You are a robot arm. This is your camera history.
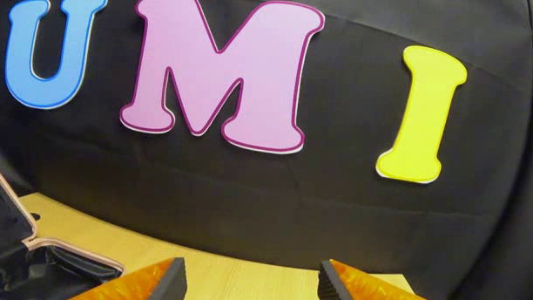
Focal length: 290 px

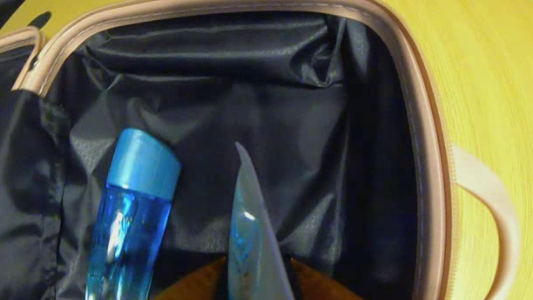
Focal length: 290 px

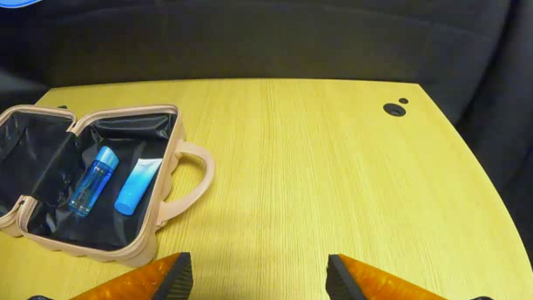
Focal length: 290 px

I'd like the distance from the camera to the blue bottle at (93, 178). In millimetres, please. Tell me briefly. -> I'd estimate 417 millimetres.
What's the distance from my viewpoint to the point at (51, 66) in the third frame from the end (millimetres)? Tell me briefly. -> Its depth is about 478 millimetres.
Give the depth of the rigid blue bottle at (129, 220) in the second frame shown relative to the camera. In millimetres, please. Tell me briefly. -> Estimated at 137 millimetres.
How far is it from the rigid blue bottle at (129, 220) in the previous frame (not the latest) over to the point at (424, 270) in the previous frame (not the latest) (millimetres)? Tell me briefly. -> Approximately 148 millimetres.
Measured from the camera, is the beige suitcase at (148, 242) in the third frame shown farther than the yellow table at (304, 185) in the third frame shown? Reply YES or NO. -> NO
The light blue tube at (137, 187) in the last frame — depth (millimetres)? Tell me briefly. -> Approximately 407 millimetres.
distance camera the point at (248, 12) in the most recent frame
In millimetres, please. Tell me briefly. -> Close to 513 millimetres.
